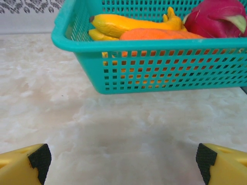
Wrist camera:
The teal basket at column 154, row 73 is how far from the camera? approx. 0.20 meters
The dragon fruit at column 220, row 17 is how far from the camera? approx. 0.25 meters
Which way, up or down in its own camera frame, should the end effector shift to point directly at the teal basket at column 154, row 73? up
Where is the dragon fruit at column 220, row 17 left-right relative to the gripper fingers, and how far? 0.16 meters right
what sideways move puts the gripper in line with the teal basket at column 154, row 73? 0.04 meters right
